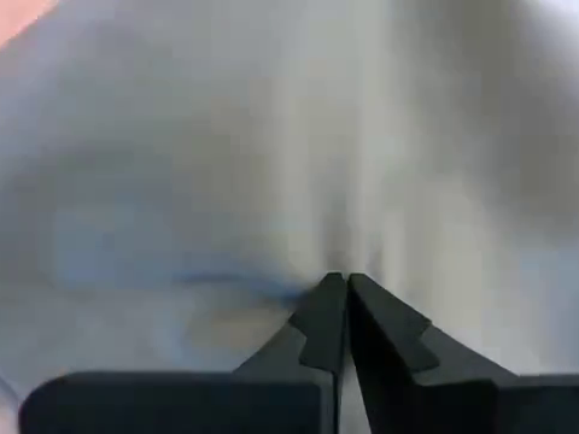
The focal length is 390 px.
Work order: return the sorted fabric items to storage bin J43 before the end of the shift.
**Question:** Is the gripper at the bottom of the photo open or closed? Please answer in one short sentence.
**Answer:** The gripper is closed.

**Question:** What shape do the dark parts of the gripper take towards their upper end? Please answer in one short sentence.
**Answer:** They taper towards a narrow tip.

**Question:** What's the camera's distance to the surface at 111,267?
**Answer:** 10.9 cm

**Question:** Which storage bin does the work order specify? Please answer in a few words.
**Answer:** Storage bin J43

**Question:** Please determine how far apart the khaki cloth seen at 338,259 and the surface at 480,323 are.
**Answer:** 4.7 cm

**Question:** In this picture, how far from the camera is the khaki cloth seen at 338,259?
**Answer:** 11.2 cm

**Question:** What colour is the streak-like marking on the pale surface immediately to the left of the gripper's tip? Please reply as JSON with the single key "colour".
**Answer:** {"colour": "blue"}

